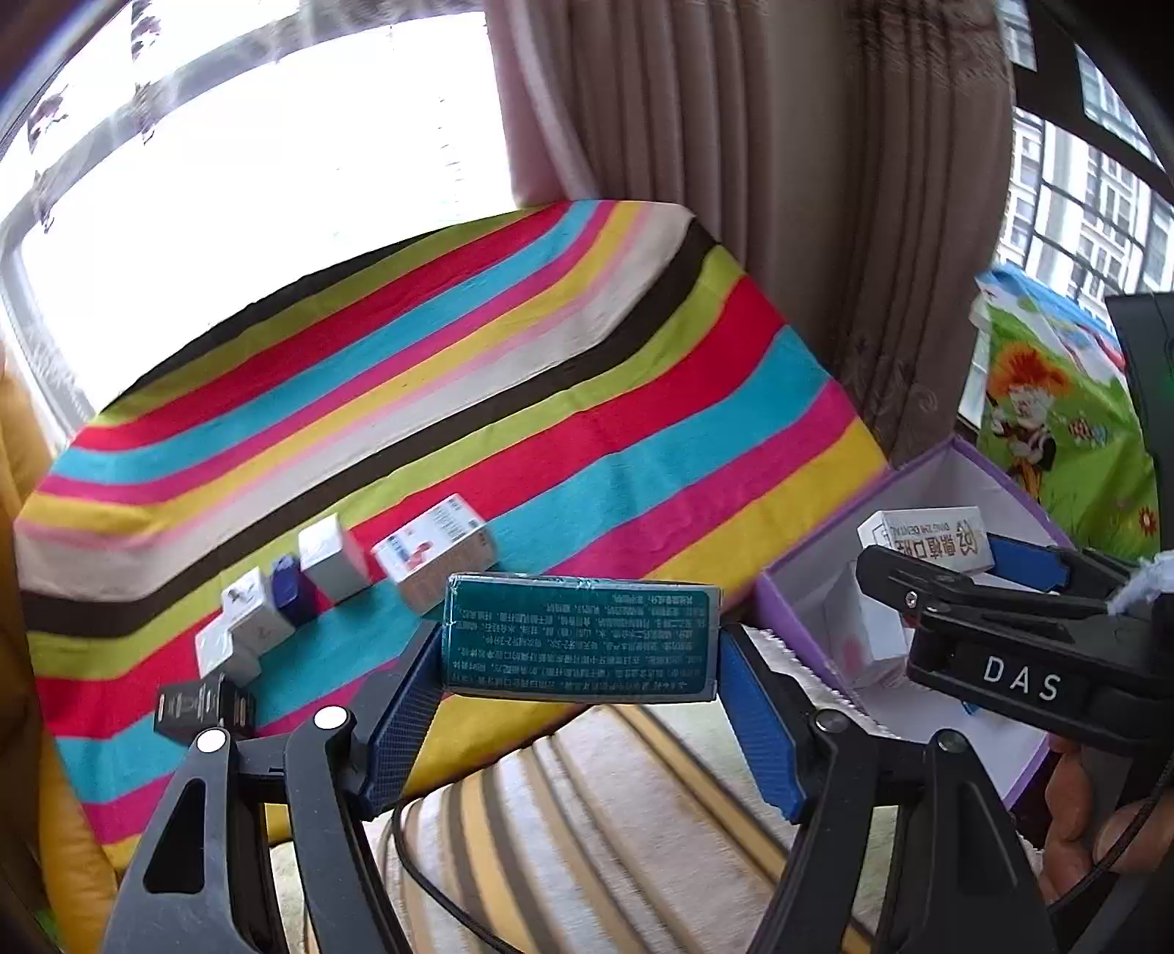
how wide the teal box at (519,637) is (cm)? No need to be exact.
Around 3cm.

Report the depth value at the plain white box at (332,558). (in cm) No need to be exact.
Around 26cm.

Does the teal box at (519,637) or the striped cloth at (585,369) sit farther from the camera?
The striped cloth.

